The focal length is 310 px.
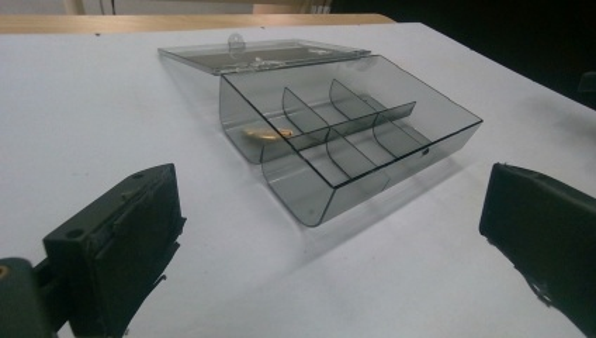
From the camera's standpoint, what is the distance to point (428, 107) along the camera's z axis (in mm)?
293

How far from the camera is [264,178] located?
21.2 cm

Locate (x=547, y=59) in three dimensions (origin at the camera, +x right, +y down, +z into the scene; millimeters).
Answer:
(485, -212, 588)

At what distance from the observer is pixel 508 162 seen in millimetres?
311

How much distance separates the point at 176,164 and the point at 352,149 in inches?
5.36

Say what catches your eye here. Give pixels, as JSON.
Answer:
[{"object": "clear smoky plastic compartment box", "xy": [352, 137]}]

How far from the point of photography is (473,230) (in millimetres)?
225

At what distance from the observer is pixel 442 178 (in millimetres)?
264

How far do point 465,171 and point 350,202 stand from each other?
15.5 cm

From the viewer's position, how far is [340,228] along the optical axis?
198 millimetres

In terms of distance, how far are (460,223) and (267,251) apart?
0.489 ft

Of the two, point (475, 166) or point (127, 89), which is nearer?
point (127, 89)

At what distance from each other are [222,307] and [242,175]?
91 mm

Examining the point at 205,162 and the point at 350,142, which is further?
the point at 350,142

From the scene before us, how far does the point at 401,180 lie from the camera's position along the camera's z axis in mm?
231

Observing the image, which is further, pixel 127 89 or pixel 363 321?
pixel 127 89

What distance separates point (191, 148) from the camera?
0.722ft

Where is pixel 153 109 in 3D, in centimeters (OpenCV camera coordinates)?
(-11.5, -4.8, 24.3)
